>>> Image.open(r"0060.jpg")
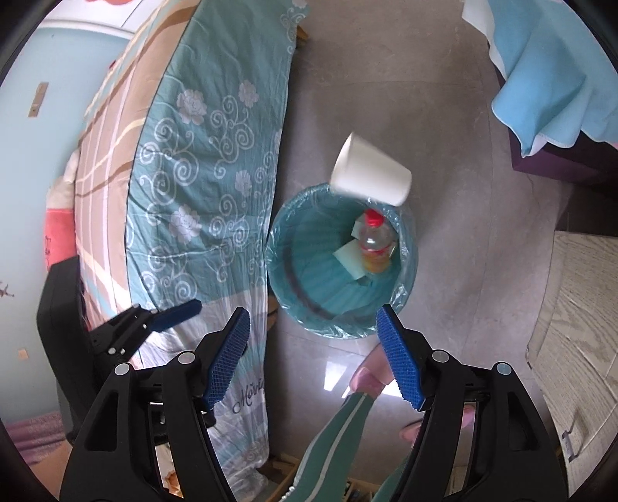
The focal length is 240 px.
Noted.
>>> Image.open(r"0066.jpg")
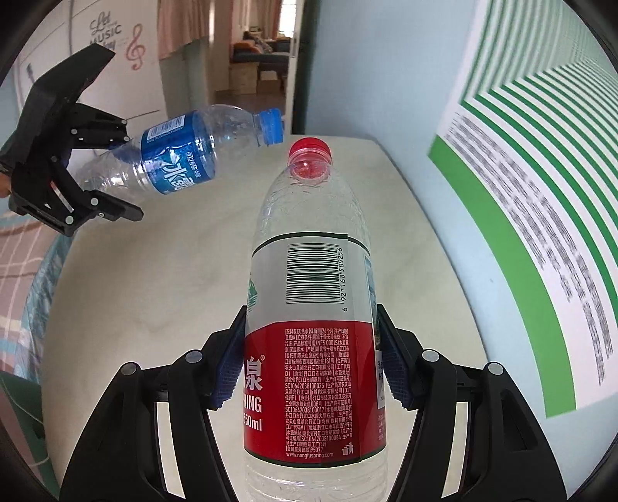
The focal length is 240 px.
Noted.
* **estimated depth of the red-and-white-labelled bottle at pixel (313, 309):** 8 cm.
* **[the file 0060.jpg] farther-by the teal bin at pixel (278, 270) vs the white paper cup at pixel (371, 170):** 16 cm.
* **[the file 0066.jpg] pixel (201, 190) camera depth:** 36 cm.
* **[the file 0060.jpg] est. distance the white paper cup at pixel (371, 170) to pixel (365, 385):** 55 cm.
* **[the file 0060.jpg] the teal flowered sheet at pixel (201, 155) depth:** 37 cm.
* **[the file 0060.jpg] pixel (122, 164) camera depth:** 30 cm.
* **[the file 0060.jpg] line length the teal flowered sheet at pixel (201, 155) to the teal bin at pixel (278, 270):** 25 cm.
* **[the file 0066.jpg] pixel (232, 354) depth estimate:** 8 cm.
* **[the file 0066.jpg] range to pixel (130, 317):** 22 cm.
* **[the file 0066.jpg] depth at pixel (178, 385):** 5 cm.
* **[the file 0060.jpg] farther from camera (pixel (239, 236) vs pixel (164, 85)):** Pixel (239, 236).
